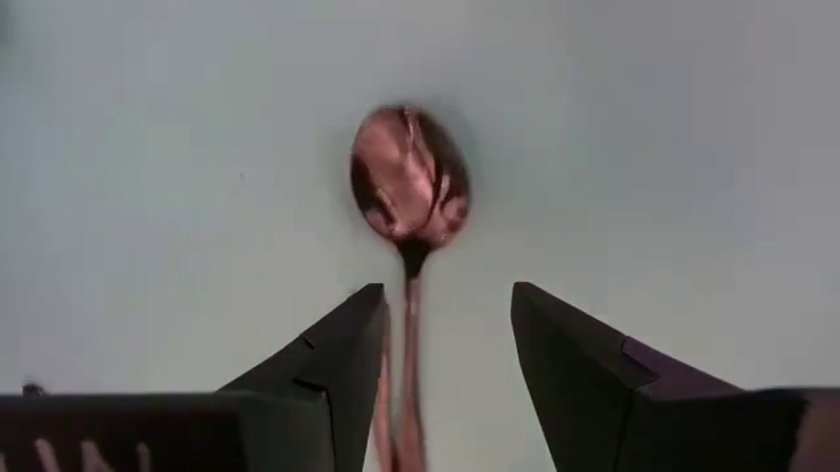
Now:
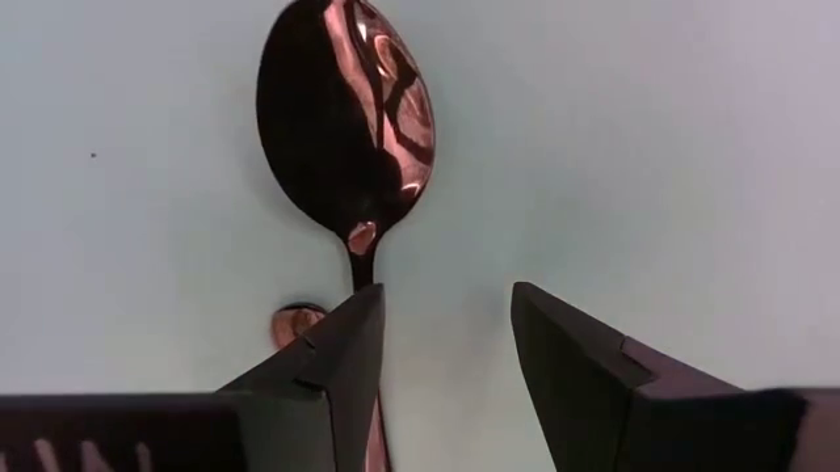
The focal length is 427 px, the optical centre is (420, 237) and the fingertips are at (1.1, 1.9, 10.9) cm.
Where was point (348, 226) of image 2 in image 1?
[405, 244]
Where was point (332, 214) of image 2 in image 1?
[394, 236]
